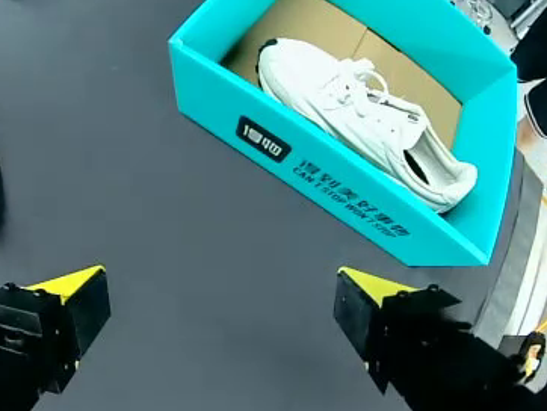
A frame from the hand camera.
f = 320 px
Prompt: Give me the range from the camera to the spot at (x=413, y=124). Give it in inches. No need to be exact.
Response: 11 in

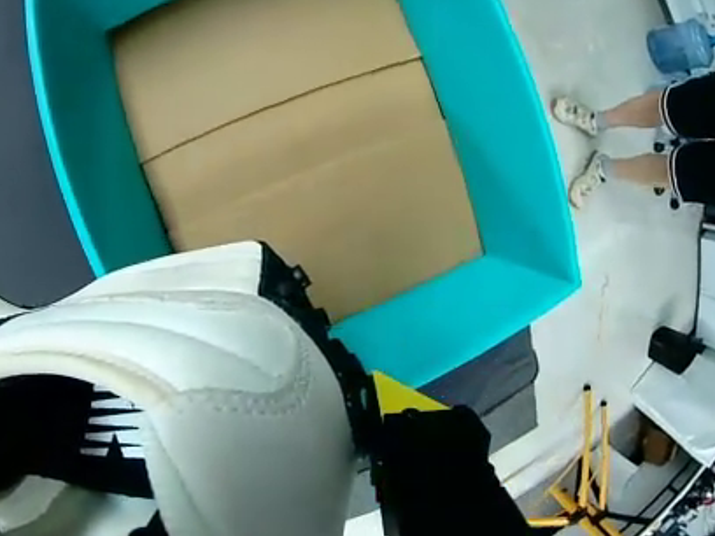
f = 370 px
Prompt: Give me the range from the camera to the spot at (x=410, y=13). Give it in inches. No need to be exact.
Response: 11 in

